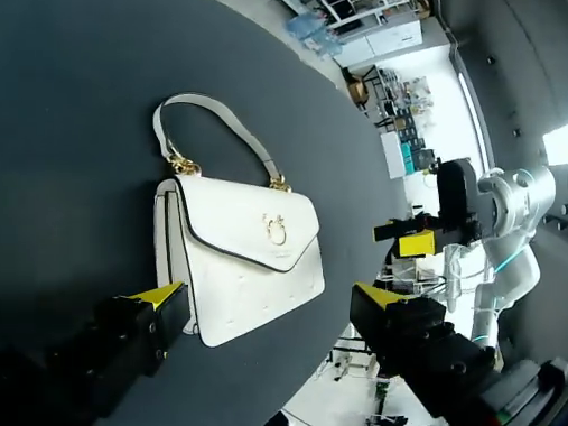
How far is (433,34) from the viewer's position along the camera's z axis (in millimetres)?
3296

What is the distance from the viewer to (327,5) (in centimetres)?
252.0

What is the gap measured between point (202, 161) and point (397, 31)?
493.9cm

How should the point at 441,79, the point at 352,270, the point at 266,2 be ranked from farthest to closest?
the point at 441,79 > the point at 266,2 > the point at 352,270

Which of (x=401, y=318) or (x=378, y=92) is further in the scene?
(x=378, y=92)

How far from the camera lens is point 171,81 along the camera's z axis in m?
0.21

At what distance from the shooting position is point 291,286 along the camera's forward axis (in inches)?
9.56

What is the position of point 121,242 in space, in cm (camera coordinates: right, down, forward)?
(-12.9, 2.5, 15.6)

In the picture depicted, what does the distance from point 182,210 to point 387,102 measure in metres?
5.39

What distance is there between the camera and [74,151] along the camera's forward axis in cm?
12.5

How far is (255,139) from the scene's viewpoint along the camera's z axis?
296 millimetres

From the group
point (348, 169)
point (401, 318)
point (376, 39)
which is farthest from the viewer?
point (376, 39)

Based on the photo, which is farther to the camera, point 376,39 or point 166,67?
point 376,39

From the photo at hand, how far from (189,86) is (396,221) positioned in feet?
1.11

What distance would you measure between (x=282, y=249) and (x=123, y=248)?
14.6cm

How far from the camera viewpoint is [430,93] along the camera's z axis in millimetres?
4326

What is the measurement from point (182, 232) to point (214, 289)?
0.05 metres

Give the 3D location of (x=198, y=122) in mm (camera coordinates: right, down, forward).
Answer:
(-94, -100, 238)

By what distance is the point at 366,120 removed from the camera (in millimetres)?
1112

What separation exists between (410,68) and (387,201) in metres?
5.31

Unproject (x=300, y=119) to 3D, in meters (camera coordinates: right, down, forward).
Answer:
(0.036, -0.188, 0.453)

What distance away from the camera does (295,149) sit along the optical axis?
41.0 cm

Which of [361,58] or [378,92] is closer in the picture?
[361,58]
